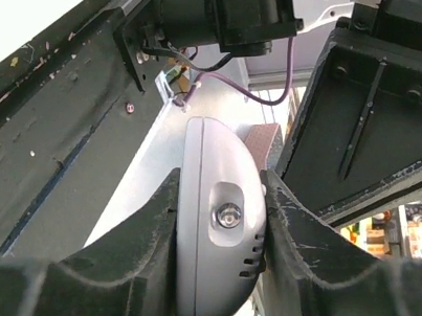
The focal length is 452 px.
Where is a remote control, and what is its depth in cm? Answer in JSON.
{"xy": [217, 235], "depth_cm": 8.9}
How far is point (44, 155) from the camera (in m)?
0.319
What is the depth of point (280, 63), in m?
0.851
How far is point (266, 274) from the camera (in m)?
0.116
